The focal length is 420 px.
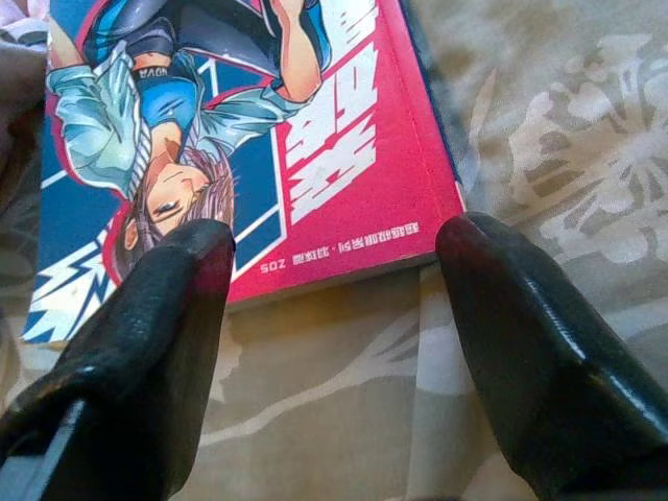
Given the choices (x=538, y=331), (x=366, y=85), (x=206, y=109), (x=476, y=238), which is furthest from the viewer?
(x=206, y=109)

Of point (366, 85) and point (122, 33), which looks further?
point (122, 33)

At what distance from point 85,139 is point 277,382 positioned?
0.125 m

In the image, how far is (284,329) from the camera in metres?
0.126

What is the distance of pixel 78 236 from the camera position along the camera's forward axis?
0.152m

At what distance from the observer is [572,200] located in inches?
4.01

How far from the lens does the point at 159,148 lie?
6.17 inches

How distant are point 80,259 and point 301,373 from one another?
9.1 cm

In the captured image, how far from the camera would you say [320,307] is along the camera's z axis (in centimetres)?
12.4

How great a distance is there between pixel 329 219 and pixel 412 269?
0.093 ft

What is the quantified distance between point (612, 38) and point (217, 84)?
126 mm

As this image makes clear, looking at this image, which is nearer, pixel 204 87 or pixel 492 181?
pixel 492 181

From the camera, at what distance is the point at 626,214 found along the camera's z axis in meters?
0.096

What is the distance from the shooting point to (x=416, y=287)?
0.375 feet

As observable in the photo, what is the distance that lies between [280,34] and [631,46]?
4.32 inches

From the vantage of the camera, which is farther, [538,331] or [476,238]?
[476,238]

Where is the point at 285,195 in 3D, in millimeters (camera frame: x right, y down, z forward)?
(-14, -17, 132)

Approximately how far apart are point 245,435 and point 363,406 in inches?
1.47

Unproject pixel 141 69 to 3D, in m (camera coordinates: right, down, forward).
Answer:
(-0.077, -0.075, 0.171)

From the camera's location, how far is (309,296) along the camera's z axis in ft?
0.413

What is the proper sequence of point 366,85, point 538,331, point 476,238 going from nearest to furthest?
point 538,331, point 476,238, point 366,85

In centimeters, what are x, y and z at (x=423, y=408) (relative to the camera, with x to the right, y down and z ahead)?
(2.4, 4.1, 10.5)

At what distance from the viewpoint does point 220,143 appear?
0.486ft
